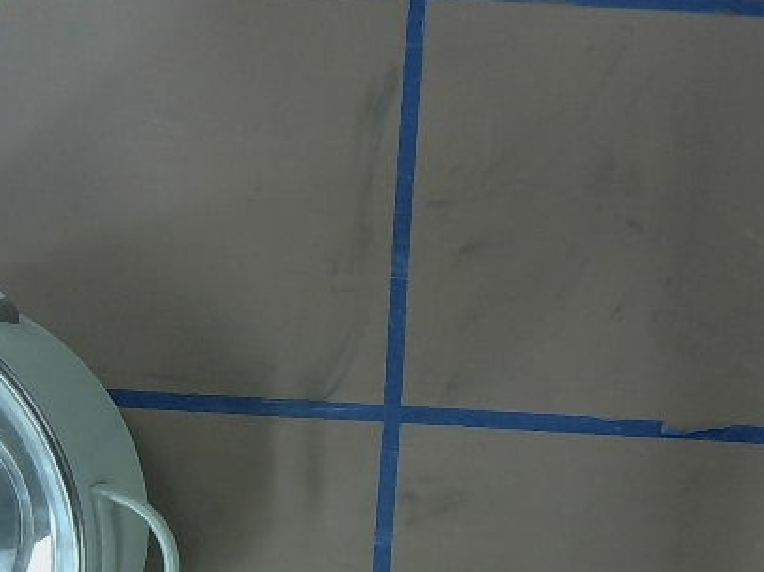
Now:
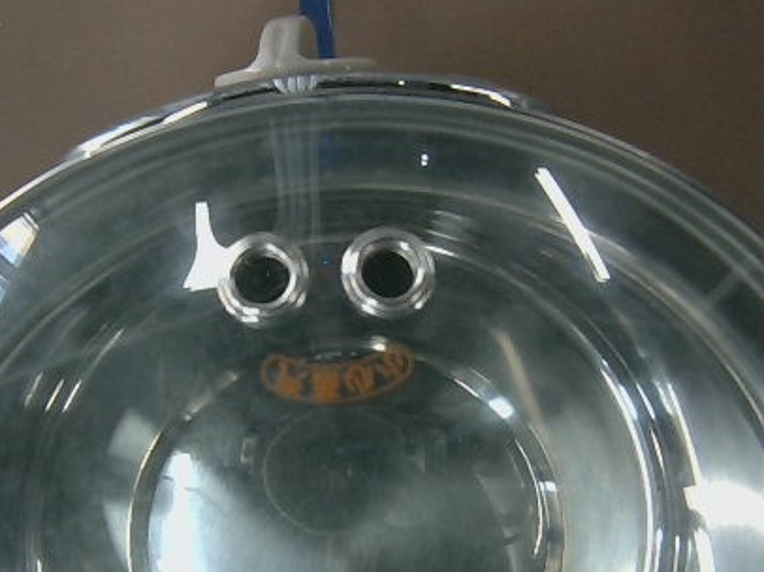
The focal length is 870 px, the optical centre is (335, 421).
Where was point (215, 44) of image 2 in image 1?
out of view
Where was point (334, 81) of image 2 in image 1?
out of view
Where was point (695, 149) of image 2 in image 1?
[178, 334]
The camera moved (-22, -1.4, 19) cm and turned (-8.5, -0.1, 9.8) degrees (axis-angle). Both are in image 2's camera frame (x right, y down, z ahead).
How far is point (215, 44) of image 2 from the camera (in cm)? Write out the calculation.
In image 1: out of view, so can't triangulate
Depth by eye: about 28.1 cm
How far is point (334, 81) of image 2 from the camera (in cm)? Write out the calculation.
In image 1: out of view, so can't triangulate
Depth by eye: about 16.8 cm
